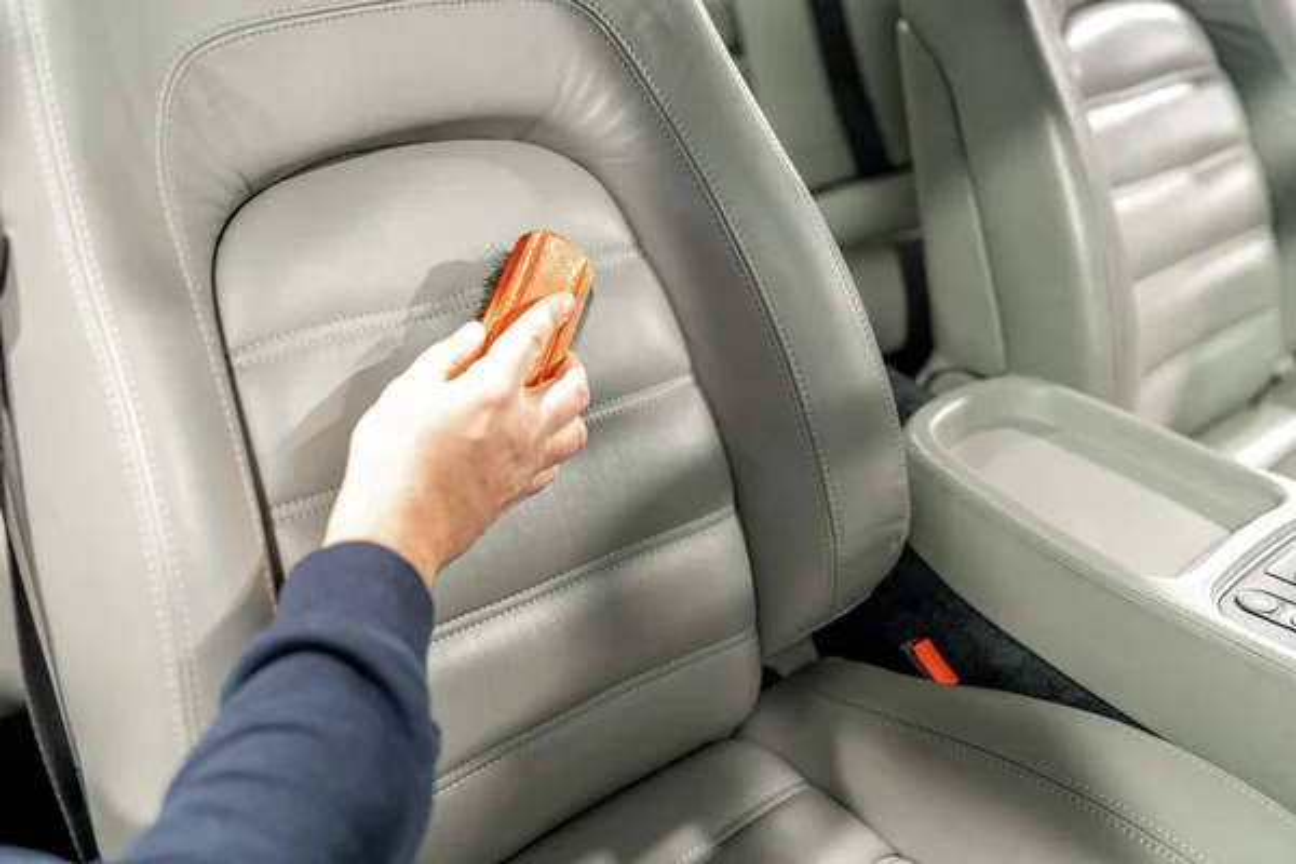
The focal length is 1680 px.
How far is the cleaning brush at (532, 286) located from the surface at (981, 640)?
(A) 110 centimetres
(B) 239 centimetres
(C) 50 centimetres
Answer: C
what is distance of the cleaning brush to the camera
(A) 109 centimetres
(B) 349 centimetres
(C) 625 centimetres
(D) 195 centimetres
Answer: A
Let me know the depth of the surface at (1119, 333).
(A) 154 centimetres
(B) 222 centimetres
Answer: A
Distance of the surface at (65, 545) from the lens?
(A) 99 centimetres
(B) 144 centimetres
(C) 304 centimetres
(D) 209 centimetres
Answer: A
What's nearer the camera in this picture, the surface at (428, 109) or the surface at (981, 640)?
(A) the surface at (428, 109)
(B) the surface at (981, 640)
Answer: A
